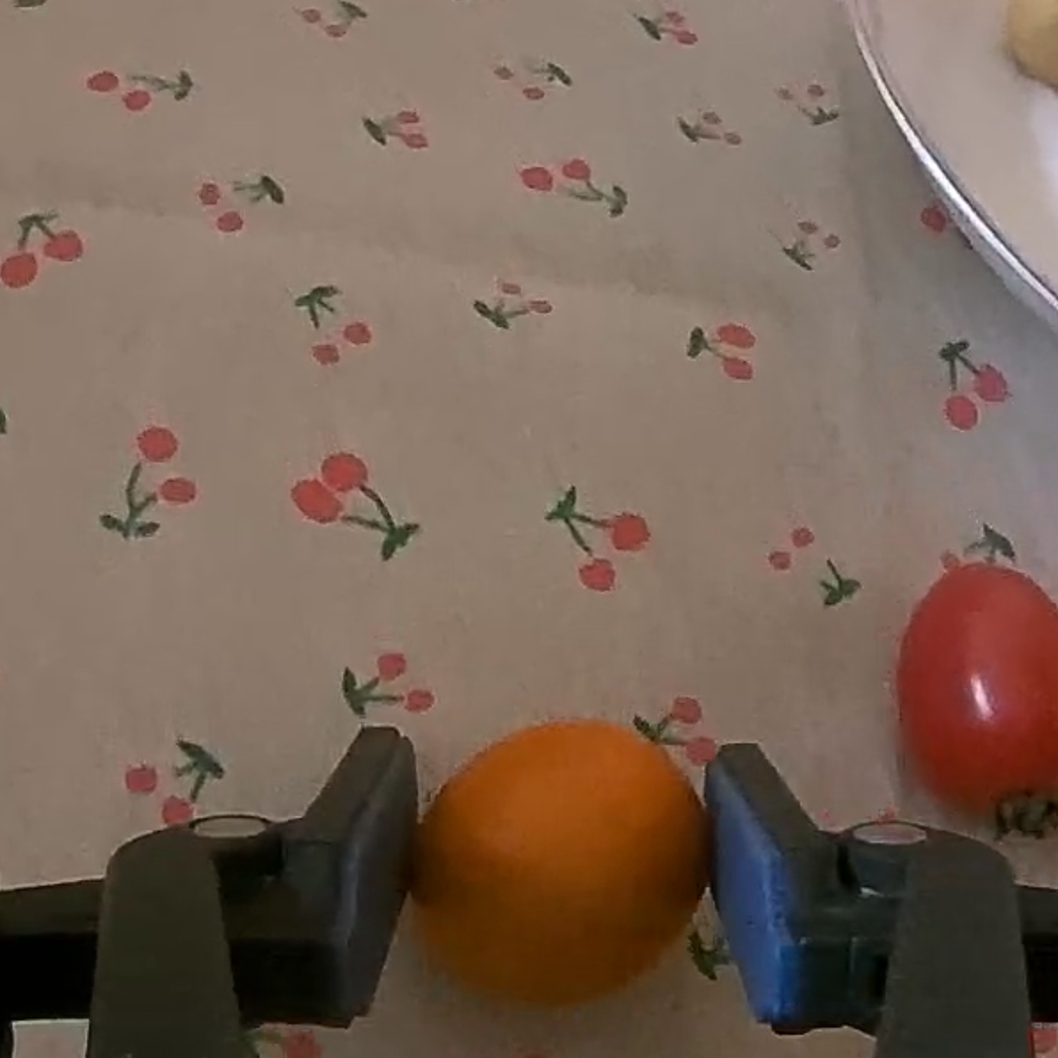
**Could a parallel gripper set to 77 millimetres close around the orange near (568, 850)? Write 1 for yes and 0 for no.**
1

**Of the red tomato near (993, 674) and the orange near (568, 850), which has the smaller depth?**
The nearer one is the orange.

